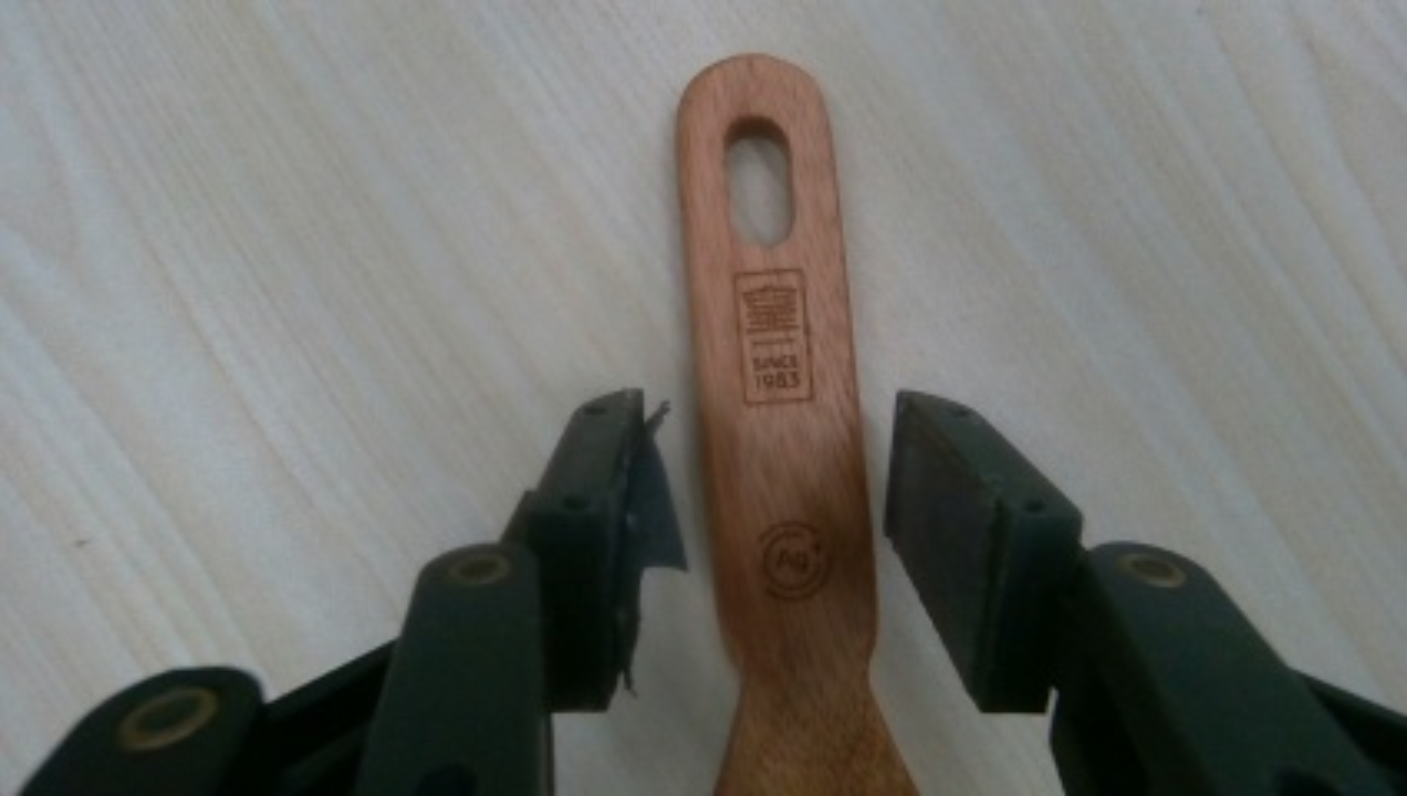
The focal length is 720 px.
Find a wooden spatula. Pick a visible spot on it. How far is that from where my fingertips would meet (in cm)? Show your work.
Where the fingertips would meet: pixel (759, 439), depth: about 11.2 cm
Wooden spatula: pixel (778, 383), depth: about 11.5 cm
Forward = object depth - fingertip depth = 11.5 - 11.2 = 0.3 cm
Right of the fingertips: about 0.3 cm
Down from the fingertips: about -0.9 cm
Straight-line distance = sqrt(forward^2 + right^2 + down^2) = sqrt(0.3^2 + 0.3^2 + (-0.9)^2) = 1.0 cm
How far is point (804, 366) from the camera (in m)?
0.12
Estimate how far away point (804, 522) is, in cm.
11.5
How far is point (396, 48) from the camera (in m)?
0.12
